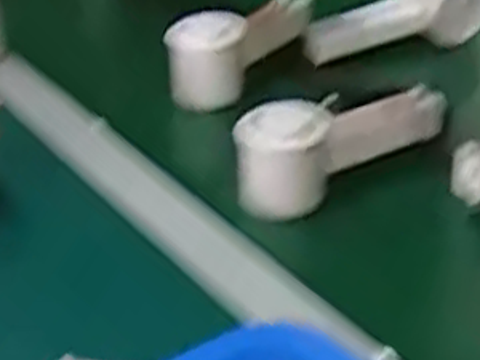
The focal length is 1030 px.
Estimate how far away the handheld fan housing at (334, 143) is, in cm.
70.0
